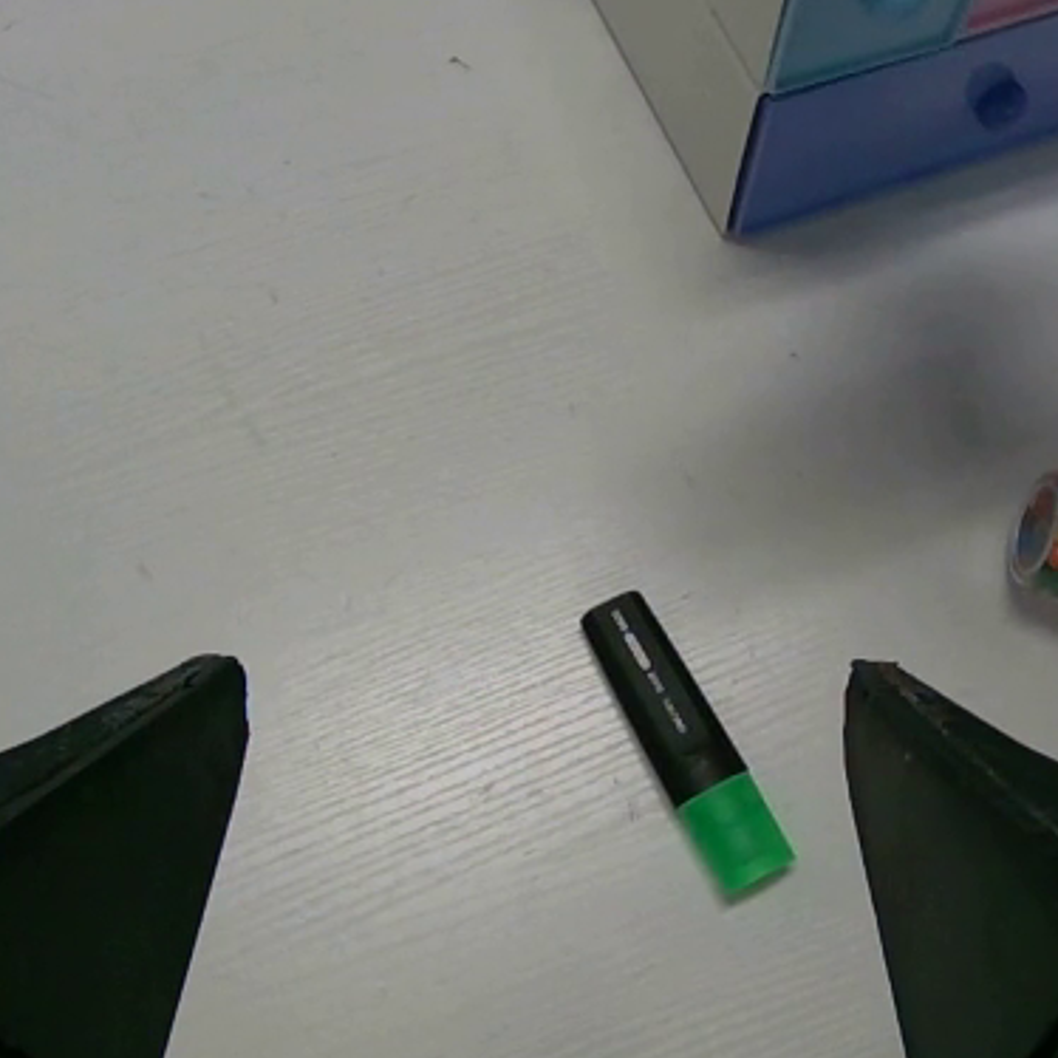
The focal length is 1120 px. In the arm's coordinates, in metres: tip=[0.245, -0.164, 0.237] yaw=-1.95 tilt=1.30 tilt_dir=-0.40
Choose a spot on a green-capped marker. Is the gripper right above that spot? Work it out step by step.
Green-capped marker: at (708, 787)
Going straight down, the gripper lands at: (515, 893)
Gap right in the picture ≈ 0.061 m
Gap up in the picture ≈ 0.031 m
Picture right, in the arm's axes = (cos(yaw), sin(yaw)) = (cos(-1.95), sin(-1.95)) = (-0.370, -0.929)
Picture up, in the arm's axes = (-sin(yaw), cos(yaw)) = (0.929, -0.370)
Move = gap right × picture right + gap up × picture up = 0.061 × (-0.370, -0.929) + 0.031 × (0.929, -0.370) = (0.006, -0.068) m
Target = tip + move = (0.245, -0.164) + (0.006, -0.068) = (0.251, -0.232) m
Distance to move = √(0.006² + (-0.068)²) = 0.068 m
Lined up (within 0.02 m)? 0.068 ≥ 0.02, so no
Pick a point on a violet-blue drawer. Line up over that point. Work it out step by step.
Violet-blue drawer: at (841, 140)
Going straight down, the gripper lands at: (515, 893)
Gap right in the picture ≈ 0.117 m
Gap up in the picture ≈ 0.274 m
Picture right, in the arm's axes = (cos(yaw), sin(yaw)) = (cos(-1.95), sin(-1.95)) = (-0.370, -0.929)
Picture up, in the arm's axes = (-sin(yaw), cos(yaw)) = (0.929, -0.370)
Move = gap right × picture right + gap up × picture up = 0.117 × (-0.370, -0.929) + 0.274 × (0.929, -0.370) = (0.211, -0.210) m
Target = tip + move = (0.245, -0.164) + (0.211, -0.210) = (0.456, -0.374) m
Distance to move = √(0.211² + (-0.210)²) = 0.298 m
Lined up before the move (within 0.02 m)? 0.298 ≥ 0.02, so no
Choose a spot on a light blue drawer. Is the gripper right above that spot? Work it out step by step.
Light blue drawer: at (867, 9)
Going straight down, the gripper lands at: (515, 893)
Gap right in the picture ≈ 0.107 m
Gap up in the picture ≈ 0.269 m
Picture right, in the arm's axes = (cos(yaw), sin(yaw)) = (cos(-1.95), sin(-1.95)) = (-0.370, -0.929)
Picture up, in the arm's axes = (-sin(yaw), cos(yaw)) = (0.929, -0.370)
Move = gap right × picture right + gap up × picture up = 0.107 × (-0.370, -0.929) + 0.269 × (0.929, -0.370) = (0.210, -0.199) m
Target = tip + move = (0.245, -0.164) + (0.210, -0.199) = (0.455, -0.363) m
Distance to move = √(0.210² + (-0.199)²) = 0.289 m
Lined up (within 0.02 m)? 0.289 ≥ 0.02, so no
